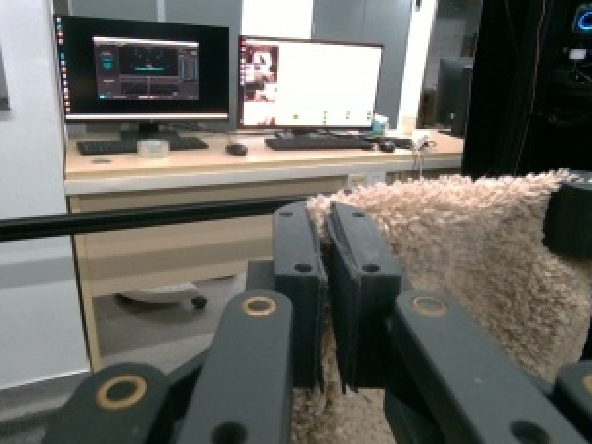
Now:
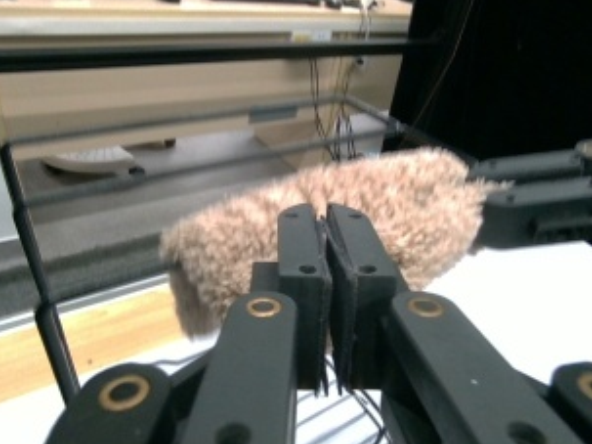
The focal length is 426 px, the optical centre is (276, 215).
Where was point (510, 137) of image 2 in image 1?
hidden
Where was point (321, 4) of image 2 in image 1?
[375, 148]
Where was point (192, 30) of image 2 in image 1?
[256, 179]
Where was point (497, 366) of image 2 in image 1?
on the gripper
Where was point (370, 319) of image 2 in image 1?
on the gripper
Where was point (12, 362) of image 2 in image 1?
out of view
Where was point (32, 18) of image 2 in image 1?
[121, 178]
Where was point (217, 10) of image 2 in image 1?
[279, 160]
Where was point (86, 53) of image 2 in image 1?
[164, 212]
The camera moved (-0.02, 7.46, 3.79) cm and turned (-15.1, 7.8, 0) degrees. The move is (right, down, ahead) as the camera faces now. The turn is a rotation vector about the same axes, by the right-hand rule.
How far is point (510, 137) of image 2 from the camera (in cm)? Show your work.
Match in image 1: hidden, so can't triangulate
Depth by eye: about 147.2 cm
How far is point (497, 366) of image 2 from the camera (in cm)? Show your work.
Match in image 1: it moves with the camera, so can't triangulate
Depth by eye: about 5.5 cm
